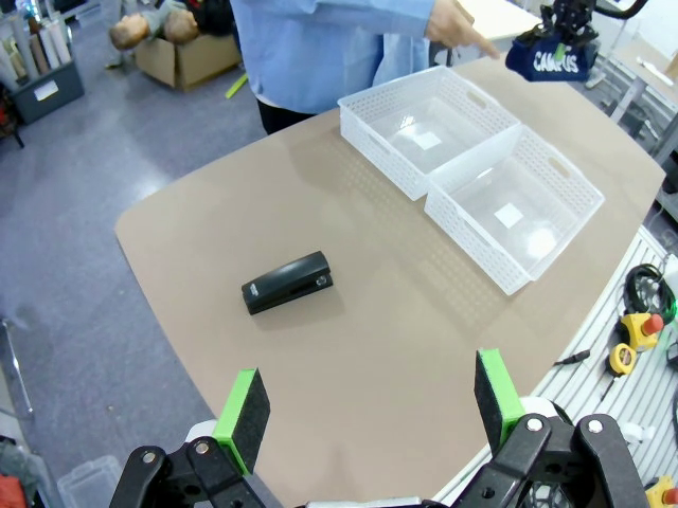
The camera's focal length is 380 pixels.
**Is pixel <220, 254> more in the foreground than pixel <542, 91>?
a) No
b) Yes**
b)

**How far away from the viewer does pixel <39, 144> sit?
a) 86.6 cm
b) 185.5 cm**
b)

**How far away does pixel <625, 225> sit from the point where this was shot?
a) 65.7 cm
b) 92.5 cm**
a)

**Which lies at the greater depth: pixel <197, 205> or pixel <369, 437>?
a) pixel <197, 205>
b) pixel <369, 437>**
a)

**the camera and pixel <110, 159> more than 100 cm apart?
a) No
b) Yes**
b)

